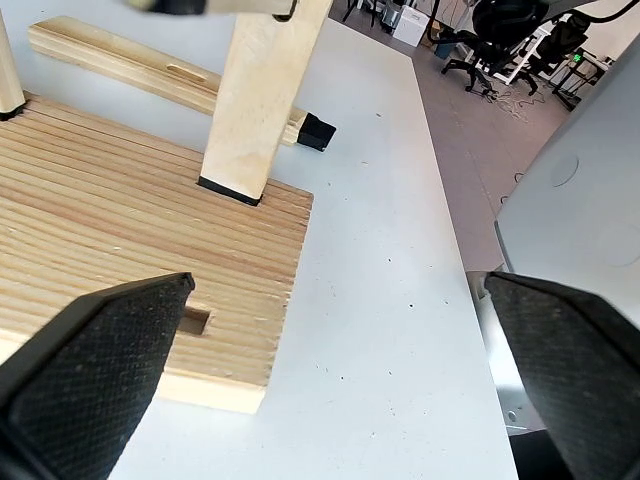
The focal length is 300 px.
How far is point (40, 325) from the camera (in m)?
0.108
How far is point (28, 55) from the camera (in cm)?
22.1
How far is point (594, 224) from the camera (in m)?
0.162
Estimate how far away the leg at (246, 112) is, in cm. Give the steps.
Real size ≈ 8.9 cm
Opposite edges: (218, 191), (279, 22)
Apparent size = √((279 − 218)² + (191 − 22)²) = 180 px
Depth = focal length × real size ÷ apparent size = 300 × 8.9 ÷ 180 = 14.8 cm
